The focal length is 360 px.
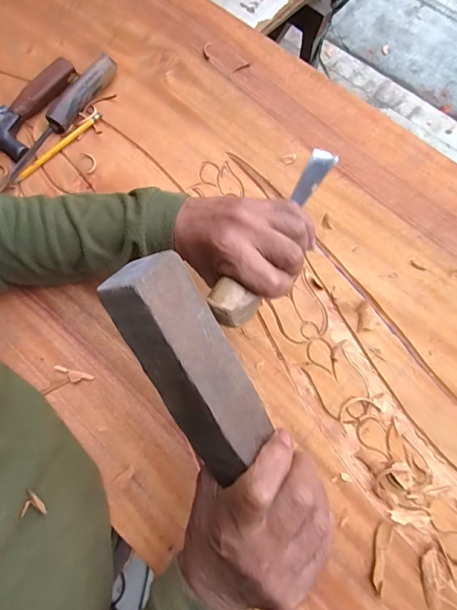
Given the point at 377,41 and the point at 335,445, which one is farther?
the point at 377,41

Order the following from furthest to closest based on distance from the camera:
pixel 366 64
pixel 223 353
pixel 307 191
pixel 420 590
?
pixel 366 64
pixel 420 590
pixel 307 191
pixel 223 353

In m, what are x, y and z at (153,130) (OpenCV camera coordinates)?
(-0.104, -0.241, 0.458)

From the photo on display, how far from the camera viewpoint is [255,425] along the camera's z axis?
0.28 meters

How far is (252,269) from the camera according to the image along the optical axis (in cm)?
28.7

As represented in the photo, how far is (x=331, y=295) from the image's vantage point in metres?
0.45

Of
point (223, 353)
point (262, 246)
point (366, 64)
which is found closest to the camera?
point (223, 353)

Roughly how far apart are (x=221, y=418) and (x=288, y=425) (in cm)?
19.2

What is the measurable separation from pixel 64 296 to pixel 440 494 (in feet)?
1.48

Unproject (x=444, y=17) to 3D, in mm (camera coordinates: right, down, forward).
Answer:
(1052, -1411, 1663)

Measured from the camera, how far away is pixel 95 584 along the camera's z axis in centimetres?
35.6

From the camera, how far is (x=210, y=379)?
0.816ft

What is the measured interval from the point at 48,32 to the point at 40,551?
24.29 inches

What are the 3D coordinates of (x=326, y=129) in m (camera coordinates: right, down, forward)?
(0.131, -0.240, 0.473)

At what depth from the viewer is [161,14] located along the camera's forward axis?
47.5cm

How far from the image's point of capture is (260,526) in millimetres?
279

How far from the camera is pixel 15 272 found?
35.8 cm

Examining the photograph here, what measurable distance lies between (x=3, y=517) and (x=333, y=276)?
38.6 cm

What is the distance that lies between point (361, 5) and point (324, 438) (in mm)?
2175

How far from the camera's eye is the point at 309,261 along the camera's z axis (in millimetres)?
456

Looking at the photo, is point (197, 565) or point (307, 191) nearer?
point (197, 565)

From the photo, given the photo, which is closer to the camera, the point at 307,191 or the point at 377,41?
the point at 307,191

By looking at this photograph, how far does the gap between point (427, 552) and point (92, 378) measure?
37.2 cm
